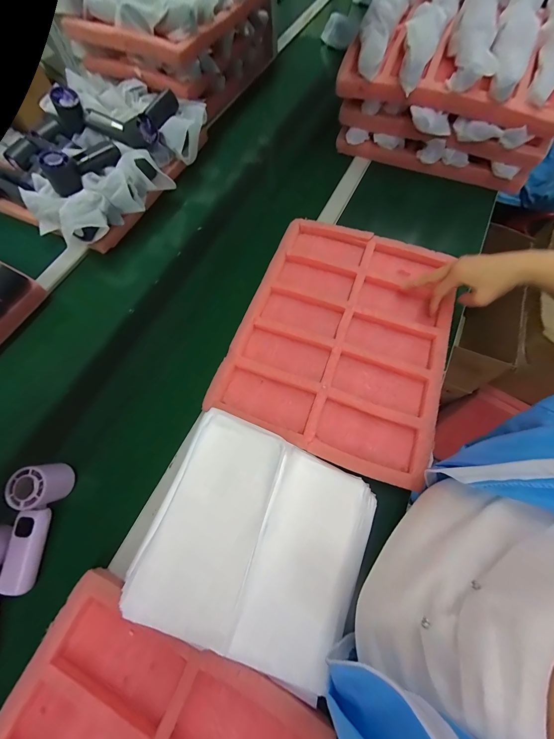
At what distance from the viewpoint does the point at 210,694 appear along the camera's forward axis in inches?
12.18

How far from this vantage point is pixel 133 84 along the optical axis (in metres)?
0.672

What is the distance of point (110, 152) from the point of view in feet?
1.920

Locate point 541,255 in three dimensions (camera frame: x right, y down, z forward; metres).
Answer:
(0.345, -0.148, 0.362)

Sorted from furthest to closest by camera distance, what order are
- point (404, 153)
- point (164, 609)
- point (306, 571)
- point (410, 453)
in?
point (404, 153), point (410, 453), point (306, 571), point (164, 609)

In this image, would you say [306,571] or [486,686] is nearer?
[486,686]

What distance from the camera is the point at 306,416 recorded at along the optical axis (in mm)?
427

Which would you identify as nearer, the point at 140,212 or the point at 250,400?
the point at 250,400

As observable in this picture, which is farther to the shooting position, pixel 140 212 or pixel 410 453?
pixel 140 212

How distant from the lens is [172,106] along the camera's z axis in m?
0.638

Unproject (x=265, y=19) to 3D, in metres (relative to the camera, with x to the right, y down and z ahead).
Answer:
(-0.031, -0.968, 0.767)

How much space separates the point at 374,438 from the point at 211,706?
36.6 cm

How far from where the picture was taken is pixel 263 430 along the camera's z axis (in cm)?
39.1

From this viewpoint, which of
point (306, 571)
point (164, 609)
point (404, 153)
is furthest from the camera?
point (404, 153)

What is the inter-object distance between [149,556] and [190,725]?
0.576 ft

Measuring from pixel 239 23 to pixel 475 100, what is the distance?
2.056ft

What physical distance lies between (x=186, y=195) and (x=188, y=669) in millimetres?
896

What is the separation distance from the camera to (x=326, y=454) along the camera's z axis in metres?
0.396

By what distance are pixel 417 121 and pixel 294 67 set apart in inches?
27.83

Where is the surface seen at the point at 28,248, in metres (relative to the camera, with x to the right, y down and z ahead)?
(-0.513, -0.250, 0.573)

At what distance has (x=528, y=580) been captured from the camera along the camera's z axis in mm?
183

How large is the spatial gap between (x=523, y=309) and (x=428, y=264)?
0.451 metres

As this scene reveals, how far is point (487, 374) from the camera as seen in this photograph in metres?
0.828
